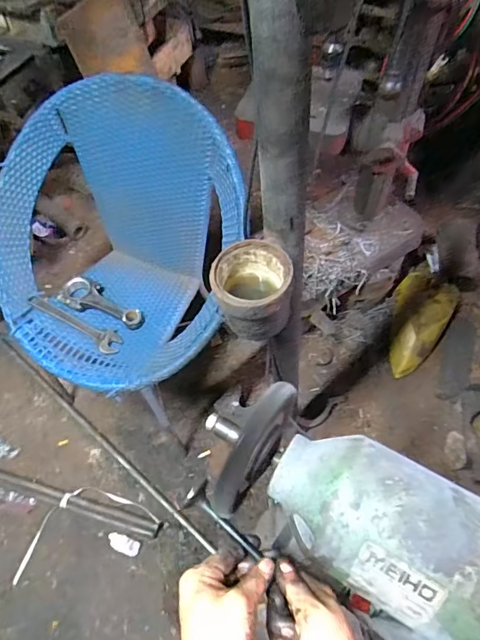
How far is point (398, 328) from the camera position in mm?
1623

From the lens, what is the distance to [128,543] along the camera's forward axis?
135.2 cm

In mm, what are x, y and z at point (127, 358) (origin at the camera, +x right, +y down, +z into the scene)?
(-292, 101, 1169)

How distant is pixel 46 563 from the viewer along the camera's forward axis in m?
1.355

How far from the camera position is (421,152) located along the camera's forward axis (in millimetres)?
2135

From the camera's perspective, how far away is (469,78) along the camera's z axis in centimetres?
189.1

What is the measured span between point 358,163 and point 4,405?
1489 mm

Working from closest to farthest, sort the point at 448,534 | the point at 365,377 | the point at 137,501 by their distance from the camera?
the point at 448,534 → the point at 137,501 → the point at 365,377

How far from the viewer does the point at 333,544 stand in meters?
0.388

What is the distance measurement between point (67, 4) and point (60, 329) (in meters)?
1.348

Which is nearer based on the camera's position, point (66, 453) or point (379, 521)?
point (379, 521)

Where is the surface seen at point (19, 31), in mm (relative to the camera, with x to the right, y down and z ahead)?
(-885, -1158, 1803)

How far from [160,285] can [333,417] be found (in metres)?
0.695

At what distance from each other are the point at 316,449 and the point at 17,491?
1.398m

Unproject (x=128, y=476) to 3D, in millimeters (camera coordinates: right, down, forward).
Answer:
(-363, 508, 1462)

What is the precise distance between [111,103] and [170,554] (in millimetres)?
1280

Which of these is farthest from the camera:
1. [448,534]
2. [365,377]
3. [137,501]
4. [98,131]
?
[365,377]

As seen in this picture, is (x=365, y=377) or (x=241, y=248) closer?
(x=241, y=248)

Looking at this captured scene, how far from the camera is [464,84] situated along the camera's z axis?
190.8 cm

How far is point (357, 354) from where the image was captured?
1607mm

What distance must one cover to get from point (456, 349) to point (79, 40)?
1907mm

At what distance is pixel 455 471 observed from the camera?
4.445 feet
